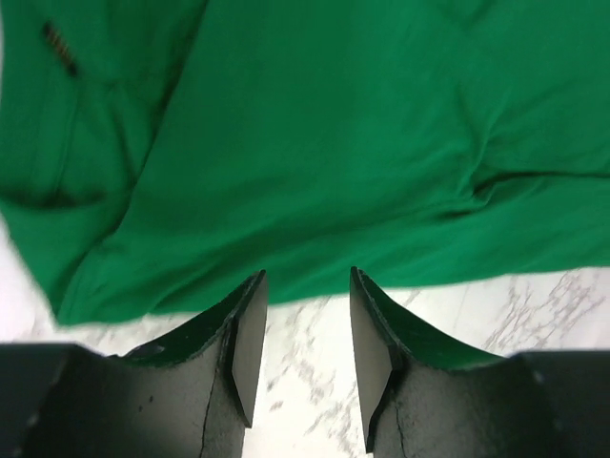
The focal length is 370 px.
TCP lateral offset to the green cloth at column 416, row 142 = right by 2.5 inches
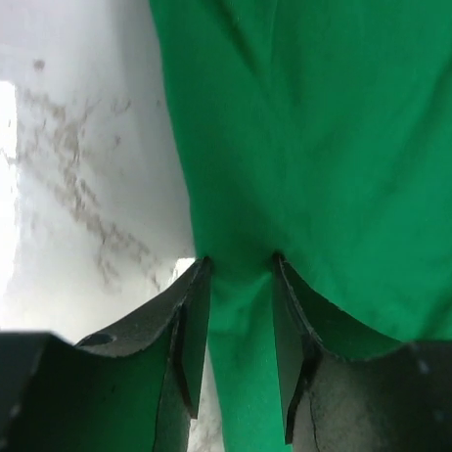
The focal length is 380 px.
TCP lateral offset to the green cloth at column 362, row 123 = right by 2.0 inches
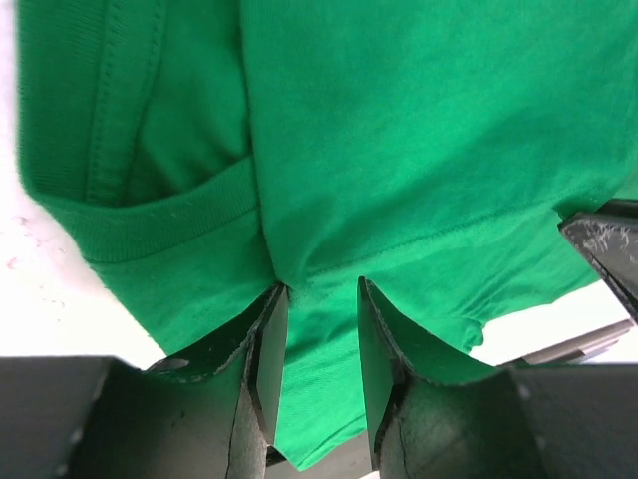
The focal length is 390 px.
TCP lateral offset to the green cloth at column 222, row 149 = left by 1.1 inches
